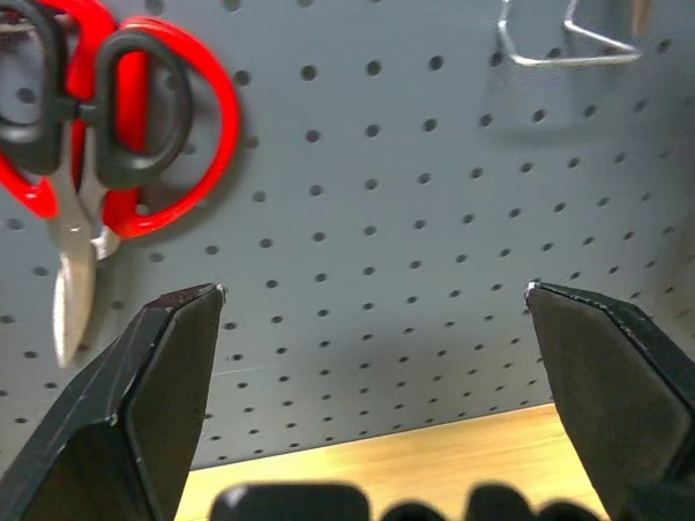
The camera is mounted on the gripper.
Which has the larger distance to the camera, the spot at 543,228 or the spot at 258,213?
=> The spot at 543,228.
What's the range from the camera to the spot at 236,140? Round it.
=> 16 centimetres.
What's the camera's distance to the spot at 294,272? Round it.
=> 22 centimetres.
